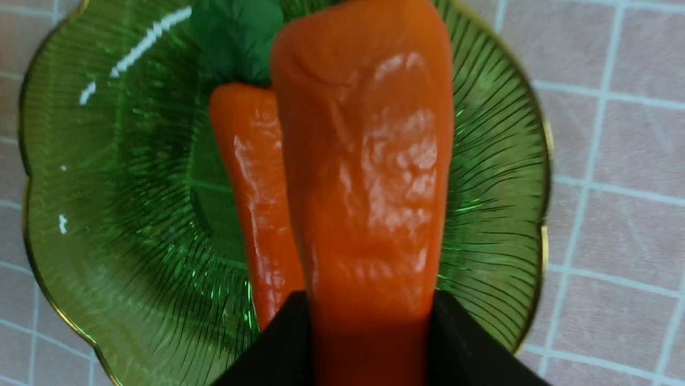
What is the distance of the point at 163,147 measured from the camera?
266mm

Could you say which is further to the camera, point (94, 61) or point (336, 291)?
point (94, 61)

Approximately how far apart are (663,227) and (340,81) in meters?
0.192

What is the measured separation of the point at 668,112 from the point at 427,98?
0.173m

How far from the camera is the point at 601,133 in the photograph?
215mm

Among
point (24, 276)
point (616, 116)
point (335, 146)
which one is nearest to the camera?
point (335, 146)

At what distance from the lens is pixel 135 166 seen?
26.8 cm

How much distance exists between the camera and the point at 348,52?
0.272 ft

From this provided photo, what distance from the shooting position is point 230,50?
0.232 meters

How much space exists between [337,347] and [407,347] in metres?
0.014

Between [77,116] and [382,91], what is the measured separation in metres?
0.226

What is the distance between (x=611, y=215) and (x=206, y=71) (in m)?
0.206

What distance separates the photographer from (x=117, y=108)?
0.256m

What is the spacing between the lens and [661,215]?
8.35 inches

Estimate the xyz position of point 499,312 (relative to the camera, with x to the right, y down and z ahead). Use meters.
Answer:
(0.066, 0.050, 0.219)

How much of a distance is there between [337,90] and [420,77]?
0.015 meters

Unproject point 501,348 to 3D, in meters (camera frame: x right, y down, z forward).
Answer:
(0.027, 0.026, 0.087)

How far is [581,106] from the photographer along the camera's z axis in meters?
0.215

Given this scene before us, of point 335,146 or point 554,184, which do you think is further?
point 554,184

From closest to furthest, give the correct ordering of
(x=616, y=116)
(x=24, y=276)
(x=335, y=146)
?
(x=335, y=146) < (x=616, y=116) < (x=24, y=276)

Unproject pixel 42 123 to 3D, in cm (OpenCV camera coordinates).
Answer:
(-15.8, -4.0, 24.8)

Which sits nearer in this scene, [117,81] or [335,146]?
[335,146]

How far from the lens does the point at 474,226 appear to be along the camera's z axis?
8.89 inches
